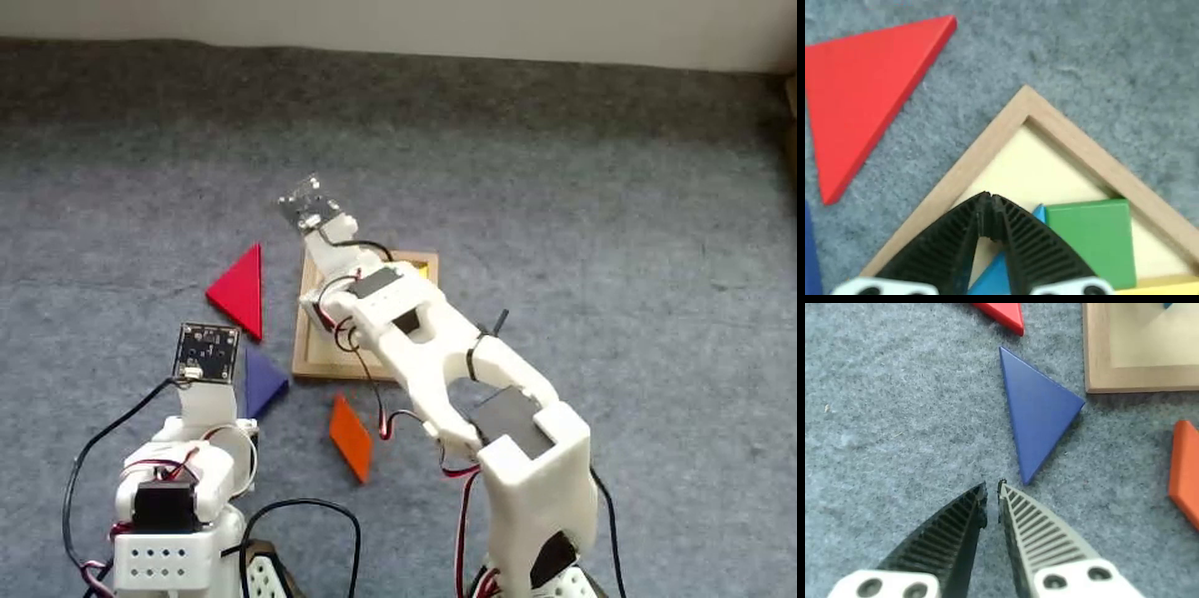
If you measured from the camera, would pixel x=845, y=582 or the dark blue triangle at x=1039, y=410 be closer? Pixel x=845, y=582.
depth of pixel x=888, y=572 7.5 cm.
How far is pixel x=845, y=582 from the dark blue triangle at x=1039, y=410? 9.4 cm.
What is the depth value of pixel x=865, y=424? 13.8 cm.
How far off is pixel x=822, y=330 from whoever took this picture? 14.2 cm.
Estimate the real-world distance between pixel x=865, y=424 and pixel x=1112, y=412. 12.1 cm.
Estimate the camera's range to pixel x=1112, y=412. 13.3 cm.
